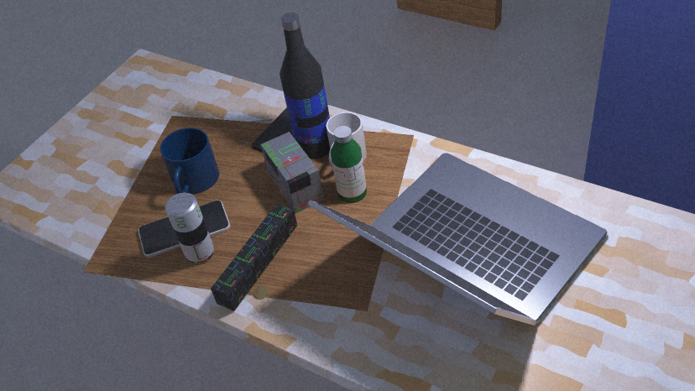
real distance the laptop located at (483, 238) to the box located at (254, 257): 0.39 meters
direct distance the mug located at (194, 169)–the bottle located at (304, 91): 0.25 meters
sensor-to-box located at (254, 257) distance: 1.32 meters
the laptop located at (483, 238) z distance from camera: 1.33 meters
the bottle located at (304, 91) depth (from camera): 1.41 meters
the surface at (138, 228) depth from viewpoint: 1.44 meters
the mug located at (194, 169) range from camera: 1.46 meters
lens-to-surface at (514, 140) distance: 2.68 meters
